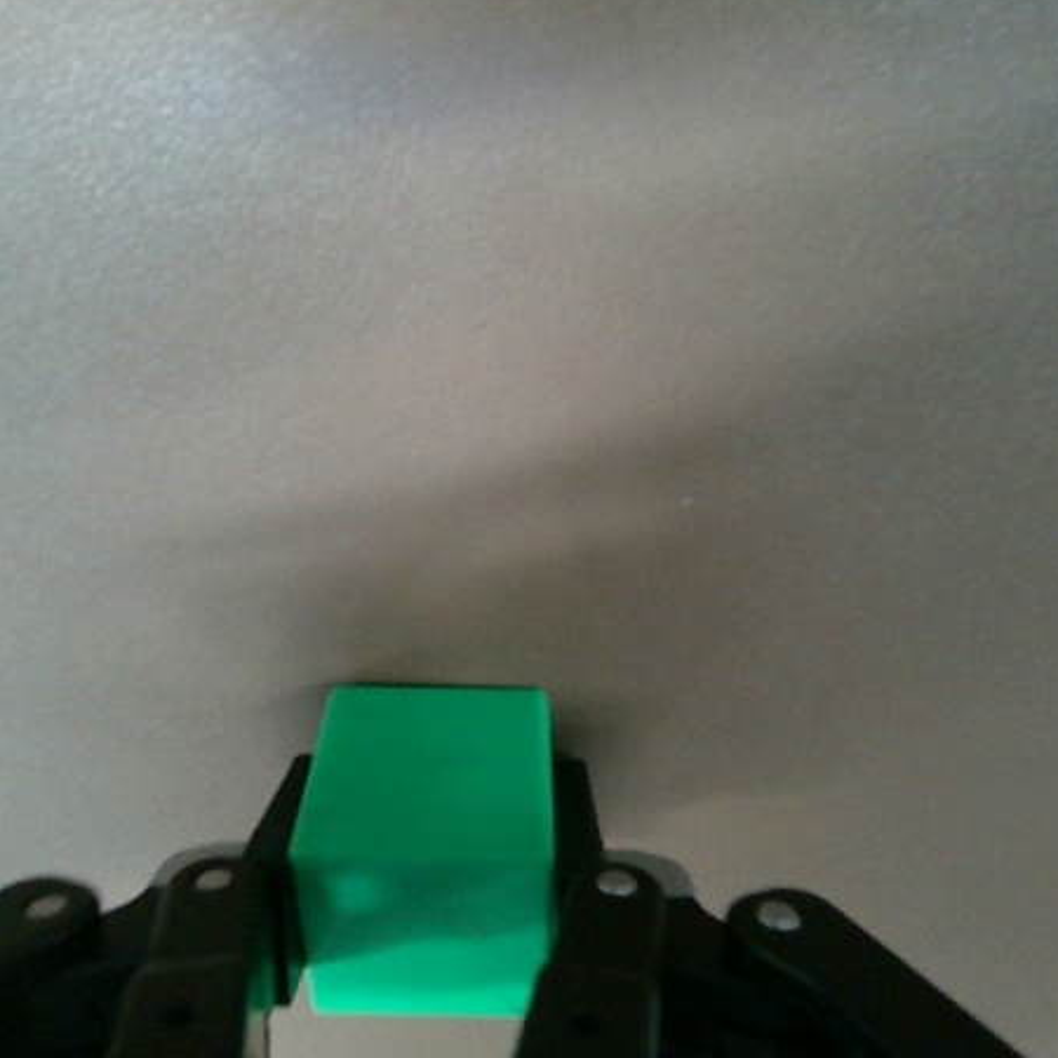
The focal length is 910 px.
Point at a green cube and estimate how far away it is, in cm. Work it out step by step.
Location: (426, 835)
Edges: (288, 852), (553, 852)
Apparent span = 553 - 288 = 265 px
Physical span ≈ 3.5 cm
Distance from the camera = focal length · physical span / apparent span = 910 · 3.5 / 265 = 12.0 cm
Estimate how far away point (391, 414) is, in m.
0.12
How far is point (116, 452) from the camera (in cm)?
13.0
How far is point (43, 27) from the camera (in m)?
0.10
